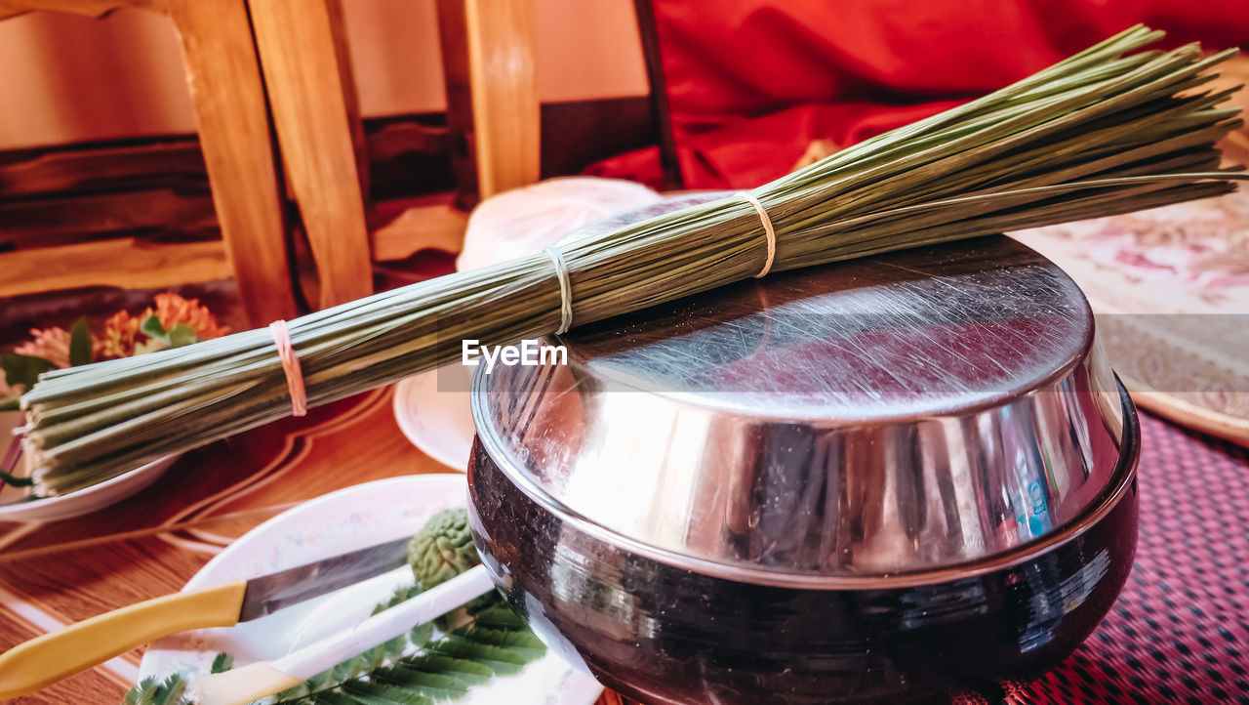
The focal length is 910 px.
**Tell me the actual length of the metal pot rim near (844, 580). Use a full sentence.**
The estimated length of the metal pot rim near (844, 580) is 193 millimetres.

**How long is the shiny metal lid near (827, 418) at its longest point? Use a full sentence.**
The object referred to as the shiny metal lid near (827, 418) is roughly 191 millimetres long.

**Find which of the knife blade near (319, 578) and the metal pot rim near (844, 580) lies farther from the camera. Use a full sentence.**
Of the pair the knife blade near (319, 578) and the metal pot rim near (844, 580), the one farther out is the knife blade.

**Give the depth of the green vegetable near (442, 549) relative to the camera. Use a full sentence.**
In camera coordinates, the green vegetable near (442, 549) has a depth of 396 millimetres.

